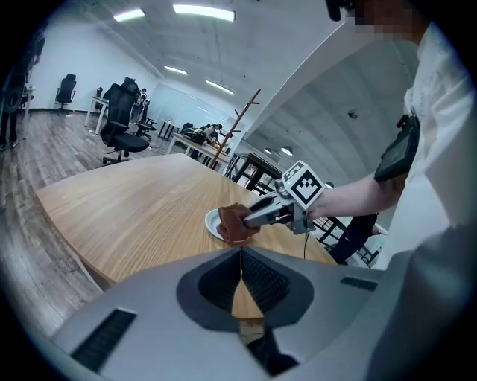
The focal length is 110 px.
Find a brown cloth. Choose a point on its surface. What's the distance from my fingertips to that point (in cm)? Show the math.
Where the fingertips would meet: pixel (246, 241), depth ≈ 11.0 cm
Brown cloth: pixel (232, 229), depth ≈ 21.9 cm
Ahead = object depth − fingertip depth = 21.9 − 11.0 = 10.9 cm
Right of the fingertips ≈ -2.0 cm
Down from the fingertips ≈ 2.7 cm
Straight-line distance = √(ahead² + right² + down²) = √(10.9² + (-2.0)² + 2.7²) = 11.4 cm
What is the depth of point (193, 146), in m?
1.677
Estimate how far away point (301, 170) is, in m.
0.205
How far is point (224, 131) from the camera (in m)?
4.915
